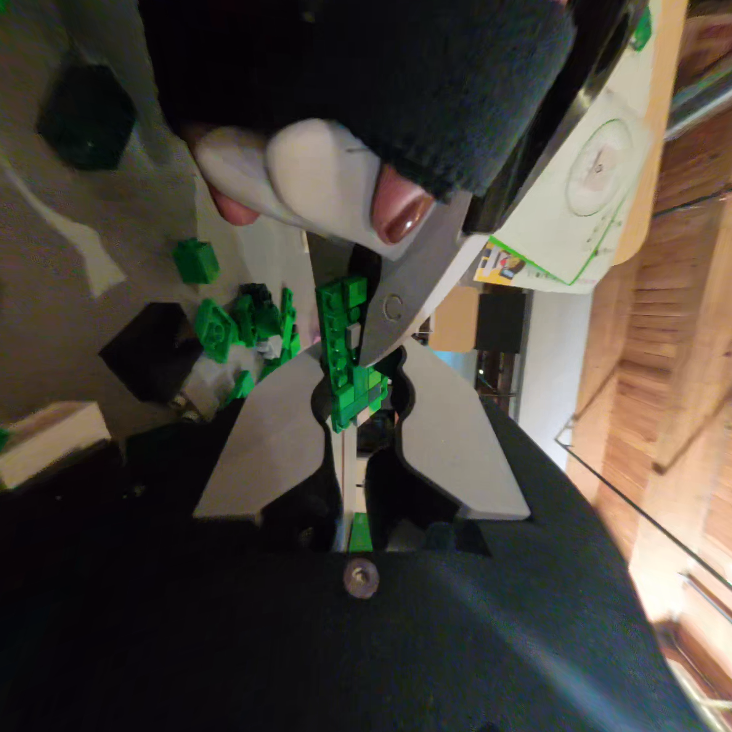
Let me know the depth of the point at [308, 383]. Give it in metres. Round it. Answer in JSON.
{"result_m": 0.10}
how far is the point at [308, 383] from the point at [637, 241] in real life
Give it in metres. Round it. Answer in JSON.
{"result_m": 0.48}
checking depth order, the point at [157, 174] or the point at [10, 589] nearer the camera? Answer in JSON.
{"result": "point at [10, 589]"}
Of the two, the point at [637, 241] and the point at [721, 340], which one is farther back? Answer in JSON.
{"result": "point at [721, 340]"}
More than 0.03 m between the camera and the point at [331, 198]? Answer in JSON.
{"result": true}
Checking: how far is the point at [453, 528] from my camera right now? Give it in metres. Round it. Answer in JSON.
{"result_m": 0.06}
